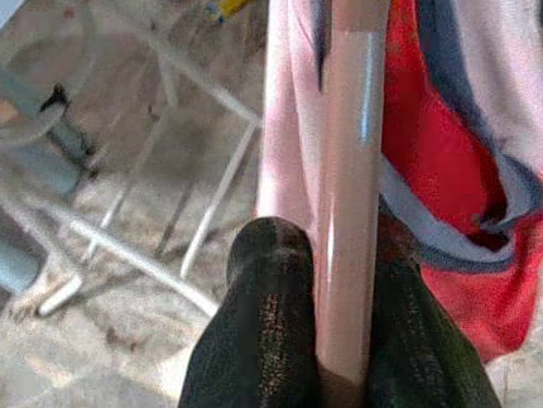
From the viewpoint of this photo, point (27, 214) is 66 centimeters away.
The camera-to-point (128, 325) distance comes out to 95 centimeters.
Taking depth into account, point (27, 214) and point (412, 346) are 69 centimeters apart.
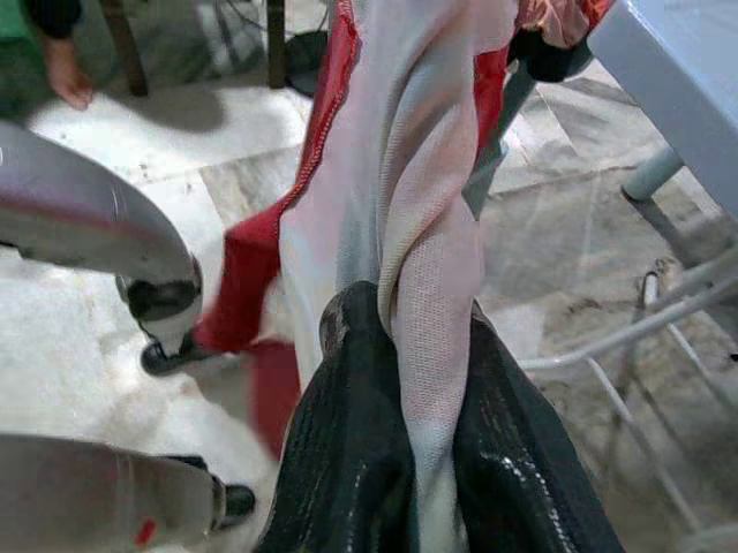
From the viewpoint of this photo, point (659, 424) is 93 centimeters away.
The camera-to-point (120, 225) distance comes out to 39 centimeters.
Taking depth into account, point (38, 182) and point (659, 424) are 108 centimeters apart.
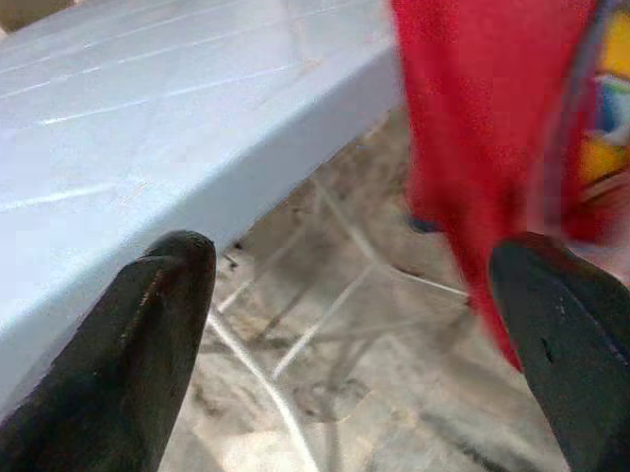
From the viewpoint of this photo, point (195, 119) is 28 centimeters away.
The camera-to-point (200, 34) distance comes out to 42 centimeters.
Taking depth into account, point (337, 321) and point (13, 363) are 83 centimeters apart.
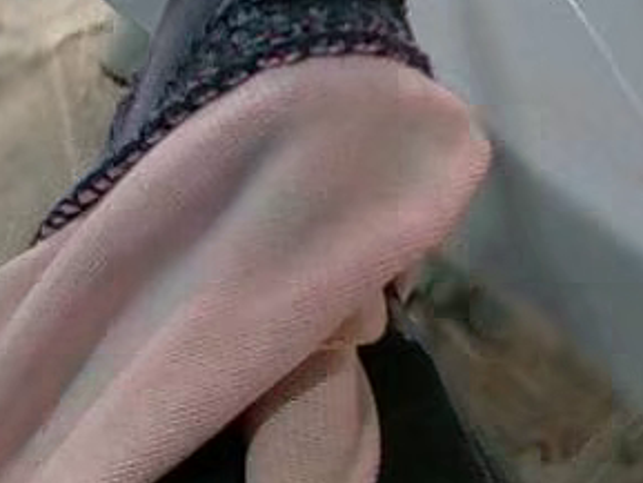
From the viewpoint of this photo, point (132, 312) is 7 centimeters away.
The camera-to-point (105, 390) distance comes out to 6 centimeters.
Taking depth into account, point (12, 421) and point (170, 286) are 2 centimeters apart.
